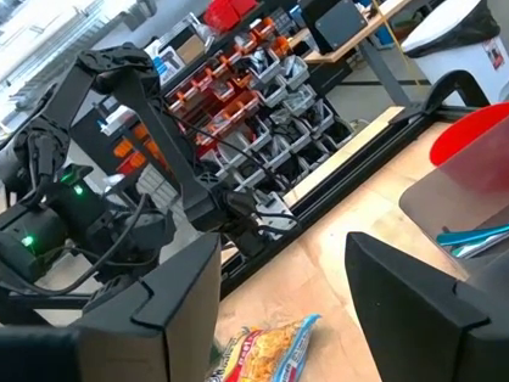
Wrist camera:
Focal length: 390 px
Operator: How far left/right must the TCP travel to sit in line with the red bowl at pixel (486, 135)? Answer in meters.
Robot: Right 0.230 m.
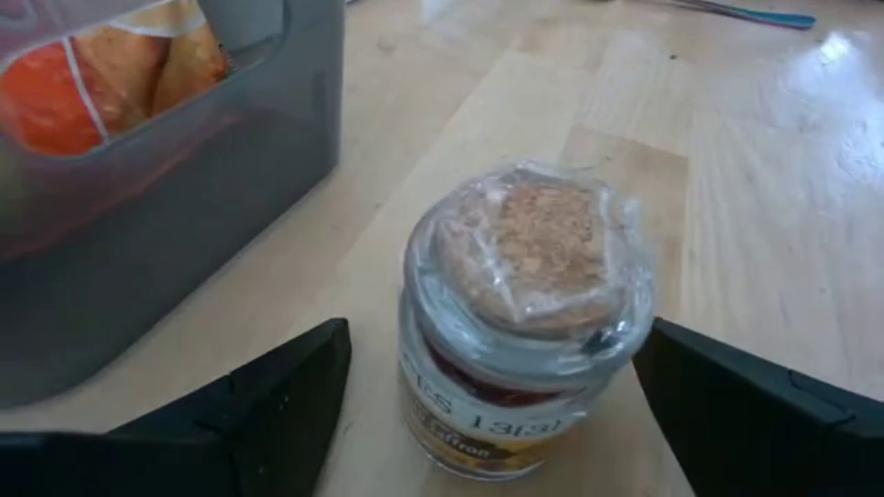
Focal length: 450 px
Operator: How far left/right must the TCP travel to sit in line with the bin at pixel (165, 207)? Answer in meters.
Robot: Left 0.074 m.
